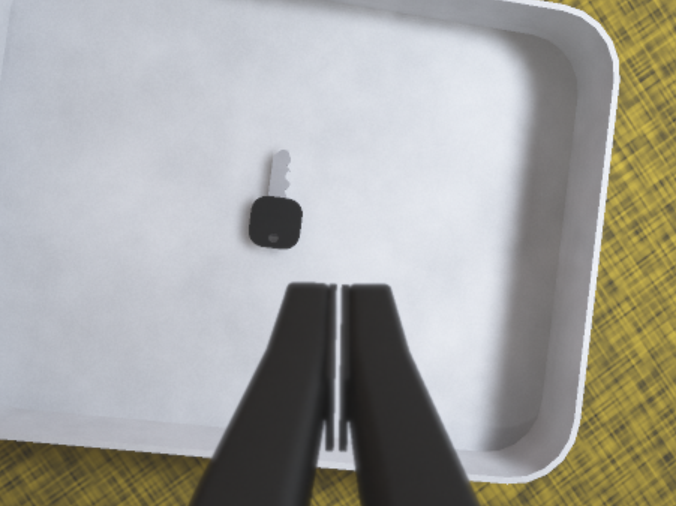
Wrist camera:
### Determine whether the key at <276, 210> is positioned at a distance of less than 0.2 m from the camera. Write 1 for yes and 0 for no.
0

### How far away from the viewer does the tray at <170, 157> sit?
25.2 cm

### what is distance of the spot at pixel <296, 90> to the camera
25.6 cm

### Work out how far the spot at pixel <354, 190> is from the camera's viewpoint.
26.0 cm

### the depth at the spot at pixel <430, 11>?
25.5 cm

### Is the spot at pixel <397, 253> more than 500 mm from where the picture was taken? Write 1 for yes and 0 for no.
0

